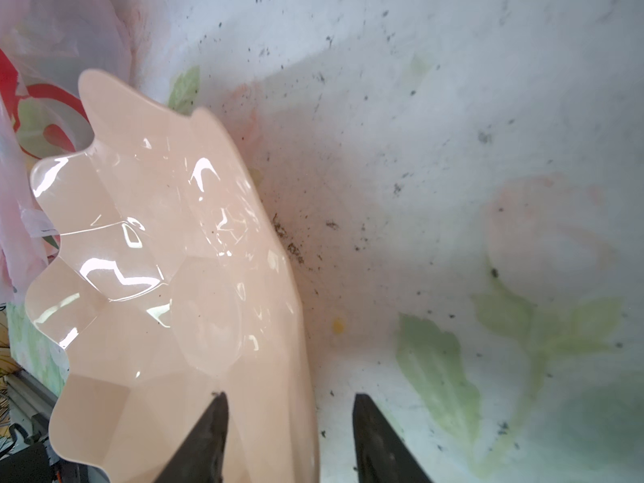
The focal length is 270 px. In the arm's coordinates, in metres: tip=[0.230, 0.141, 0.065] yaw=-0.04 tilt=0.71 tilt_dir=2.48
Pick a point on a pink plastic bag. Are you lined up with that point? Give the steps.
Pink plastic bag: pixel (15, 50)
Where the gripper would land if it went straight down: (349, 353)
Gap right in the image ≈ -0.181 m
Gap up in the image ≈ 0.160 m
Image right, in the arm's axes = (cos(yaw), sin(yaw)) = (cos(-0.04), sin(-0.04)) = (0.999, -0.040)
Image up, in the arm's axes = (-sin(yaw), cos(yaw)) = (0.040, 0.999)
Move = gap right × image right + gap up × image up = -0.181 × (0.999, -0.040) + 0.160 × (0.040, 0.999) = (-0.174, 0.167) m
Goal = tip + move = (0.230, 0.141) + (-0.174, 0.167) = (0.056, 0.308) m
Distance to move = √((-0.174)² + 0.167²) = 0.241 m
Lined up (within 0.02 m)? 0.241 ≥ 0.02, so no
